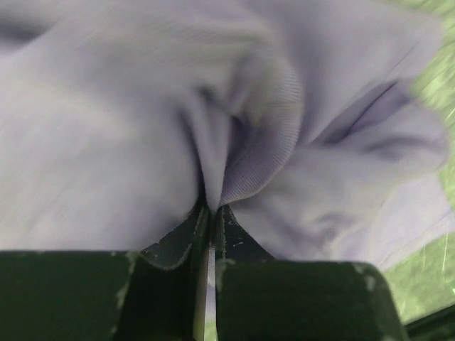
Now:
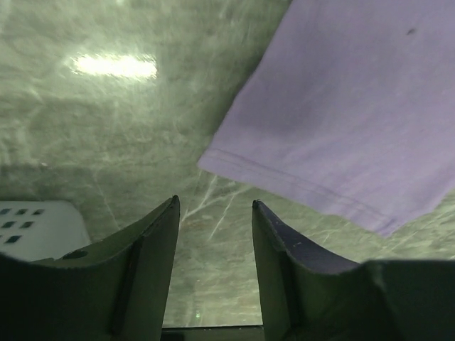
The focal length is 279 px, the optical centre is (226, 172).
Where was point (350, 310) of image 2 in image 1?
on the gripper
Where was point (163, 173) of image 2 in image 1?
out of view
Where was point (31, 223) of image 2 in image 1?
out of view
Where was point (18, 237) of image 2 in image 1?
out of view
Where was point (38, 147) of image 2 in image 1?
out of view
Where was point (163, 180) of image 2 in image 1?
out of view
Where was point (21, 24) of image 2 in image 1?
out of view
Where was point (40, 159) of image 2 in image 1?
out of view
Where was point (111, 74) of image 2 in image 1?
out of view
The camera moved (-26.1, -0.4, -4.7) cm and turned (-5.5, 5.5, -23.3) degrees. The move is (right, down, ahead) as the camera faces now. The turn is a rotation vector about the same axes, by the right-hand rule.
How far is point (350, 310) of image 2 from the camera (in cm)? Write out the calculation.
Same point in image 1: it moves with the camera, so can't triangulate
Depth ≈ 4.0 cm
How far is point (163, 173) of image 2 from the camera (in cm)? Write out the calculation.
Same point in image 1: out of view, so can't triangulate
Depth ≈ 19.4 cm
